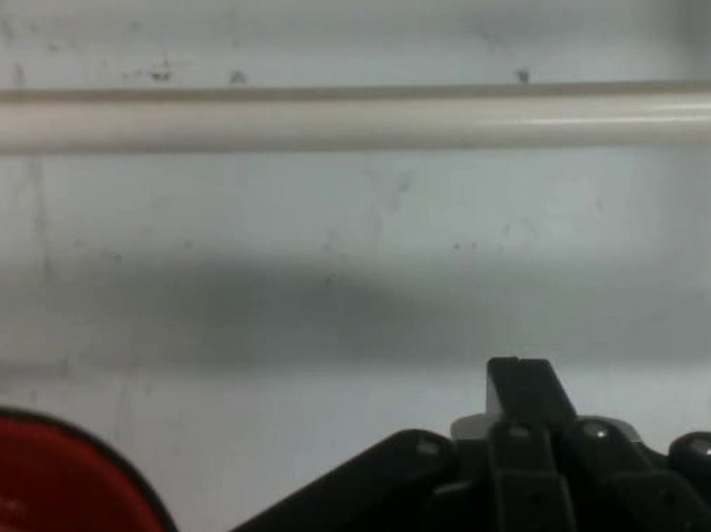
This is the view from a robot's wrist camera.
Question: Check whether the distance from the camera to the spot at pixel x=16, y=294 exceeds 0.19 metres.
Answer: Yes.

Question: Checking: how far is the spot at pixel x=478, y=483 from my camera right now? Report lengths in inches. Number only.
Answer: 5.1

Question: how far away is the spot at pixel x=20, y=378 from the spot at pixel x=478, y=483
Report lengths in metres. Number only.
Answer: 0.289

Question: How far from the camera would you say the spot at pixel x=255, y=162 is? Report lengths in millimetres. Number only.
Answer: 376

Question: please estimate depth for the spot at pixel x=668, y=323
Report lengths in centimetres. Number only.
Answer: 36.9

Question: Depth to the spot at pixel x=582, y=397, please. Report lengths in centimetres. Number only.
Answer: 36.5

